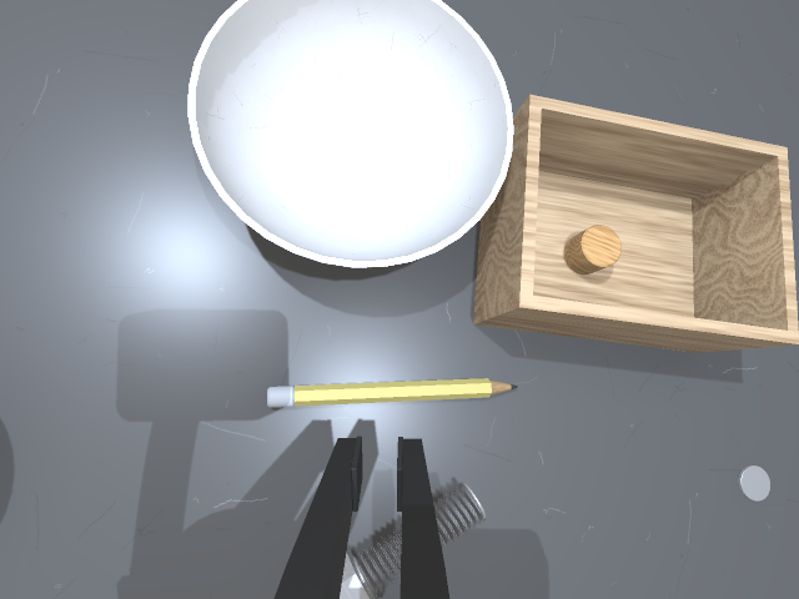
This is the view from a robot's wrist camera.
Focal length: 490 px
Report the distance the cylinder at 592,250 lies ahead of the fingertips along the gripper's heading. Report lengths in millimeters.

106

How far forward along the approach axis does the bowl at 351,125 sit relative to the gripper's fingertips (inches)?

5.2

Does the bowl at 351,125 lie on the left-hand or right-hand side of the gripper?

left

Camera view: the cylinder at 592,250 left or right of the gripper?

right

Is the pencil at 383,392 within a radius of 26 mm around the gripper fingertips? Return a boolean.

False

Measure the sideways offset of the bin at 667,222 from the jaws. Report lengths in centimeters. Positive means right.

16.8

